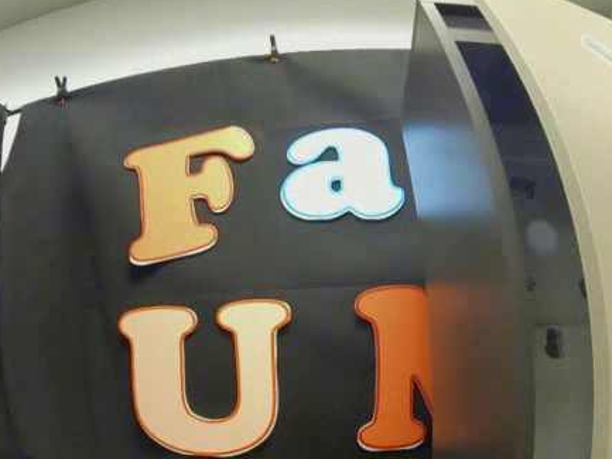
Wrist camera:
Question: What's the camera's distance to the point at 21,374, in cm?
Answer: From the viewpoint of this photo, the point at 21,374 is 72.2cm away.

Question: Work out which of the point at 253,119 and the point at 119,75 is closer to the camera.
Answer: Between the point at 253,119 and the point at 119,75, the one that comes first in depth is the point at 253,119.

Question: Depth to the point at 378,233, please. (in cm)
Answer: The point at 378,233 lies at roughly 84.1cm from the camera.

